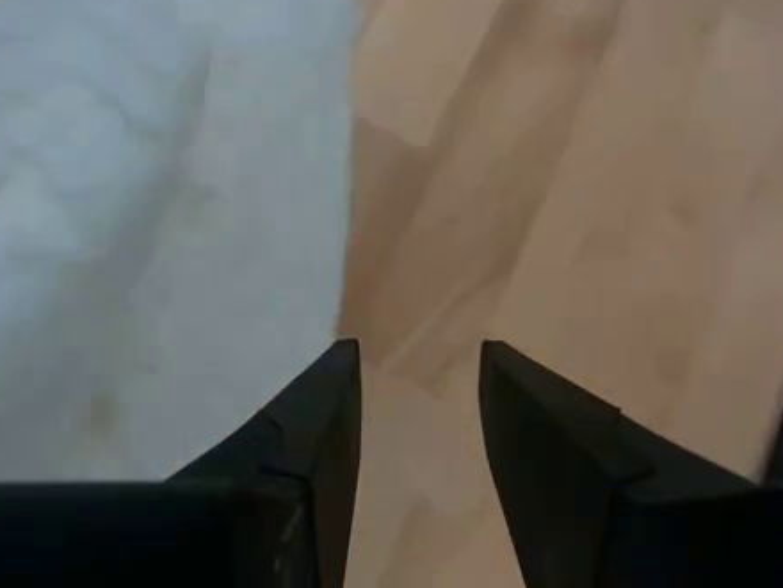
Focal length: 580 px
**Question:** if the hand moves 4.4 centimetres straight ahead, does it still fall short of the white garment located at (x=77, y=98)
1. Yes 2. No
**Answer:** 1. Yes

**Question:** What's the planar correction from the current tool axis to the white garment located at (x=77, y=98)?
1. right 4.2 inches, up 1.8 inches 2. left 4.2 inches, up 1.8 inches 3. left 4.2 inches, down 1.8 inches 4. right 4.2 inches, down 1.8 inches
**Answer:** 2. left 4.2 inches, up 1.8 inches

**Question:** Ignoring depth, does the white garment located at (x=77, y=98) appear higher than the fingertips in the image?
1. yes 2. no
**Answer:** 1. yes

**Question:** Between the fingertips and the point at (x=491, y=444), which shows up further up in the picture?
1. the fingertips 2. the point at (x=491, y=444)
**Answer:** 1. the fingertips

